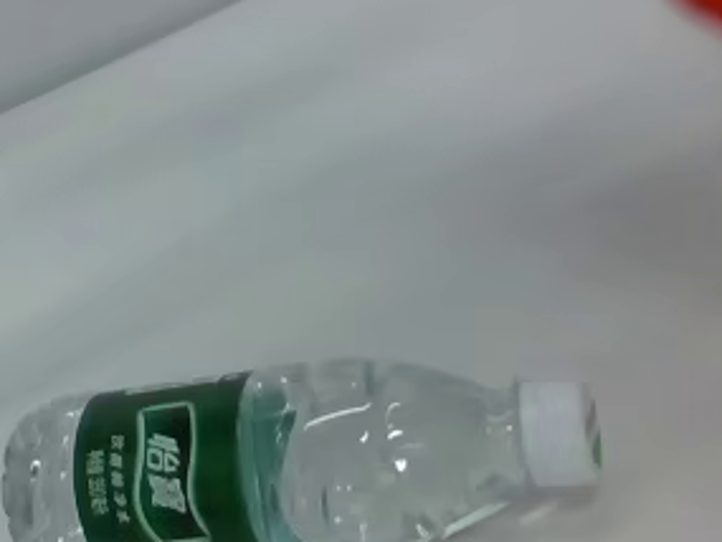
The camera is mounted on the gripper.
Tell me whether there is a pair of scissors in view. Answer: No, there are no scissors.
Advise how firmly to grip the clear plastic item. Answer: Grip it gently around the middle, since the thin plastic can crush if squeezed hard.
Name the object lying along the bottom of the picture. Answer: It is a clear plastic water bottle with a green label.
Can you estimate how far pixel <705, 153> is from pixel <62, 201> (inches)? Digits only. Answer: 12.7
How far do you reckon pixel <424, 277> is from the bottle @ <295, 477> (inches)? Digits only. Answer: 7.3
